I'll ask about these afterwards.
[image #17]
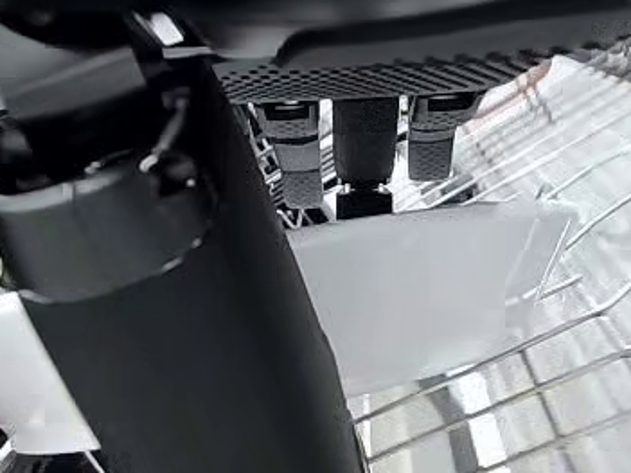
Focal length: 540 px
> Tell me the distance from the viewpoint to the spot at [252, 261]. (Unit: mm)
Approximately 67 millimetres.
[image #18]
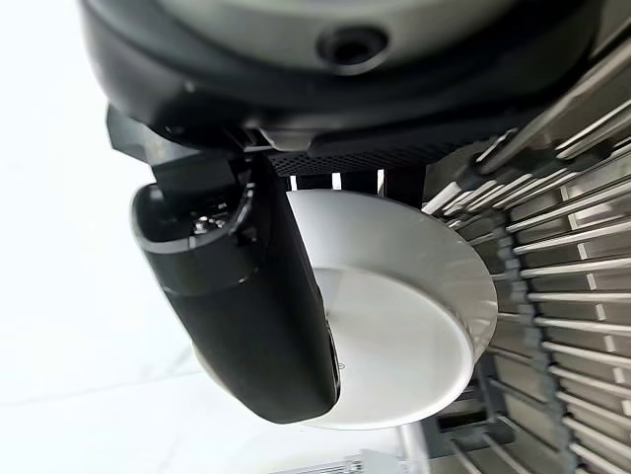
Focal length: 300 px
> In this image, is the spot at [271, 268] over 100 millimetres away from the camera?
No.
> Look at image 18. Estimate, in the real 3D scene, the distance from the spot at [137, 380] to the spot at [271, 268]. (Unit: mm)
Best guess: 493 millimetres.
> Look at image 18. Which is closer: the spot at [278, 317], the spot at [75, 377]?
That would be the spot at [278, 317].
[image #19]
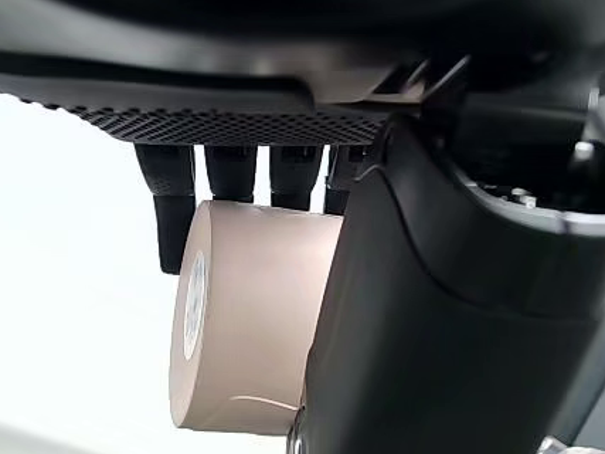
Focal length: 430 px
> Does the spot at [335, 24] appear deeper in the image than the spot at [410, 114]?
No.
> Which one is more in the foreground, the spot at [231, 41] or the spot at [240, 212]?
The spot at [231, 41], I think.
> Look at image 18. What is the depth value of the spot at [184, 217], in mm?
It's about 62 millimetres away.
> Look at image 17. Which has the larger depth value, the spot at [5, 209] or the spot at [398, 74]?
The spot at [398, 74] sits farther back.
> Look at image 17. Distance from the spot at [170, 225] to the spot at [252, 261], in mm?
The distance is about 13 millimetres.
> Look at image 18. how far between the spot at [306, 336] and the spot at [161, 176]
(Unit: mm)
Roughly 48 millimetres.
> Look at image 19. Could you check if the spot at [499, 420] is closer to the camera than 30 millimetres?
No.
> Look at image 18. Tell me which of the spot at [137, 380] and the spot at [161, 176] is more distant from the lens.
The farther one is the spot at [137, 380].
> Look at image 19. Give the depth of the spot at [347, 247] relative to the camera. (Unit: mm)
It's about 76 millimetres away.
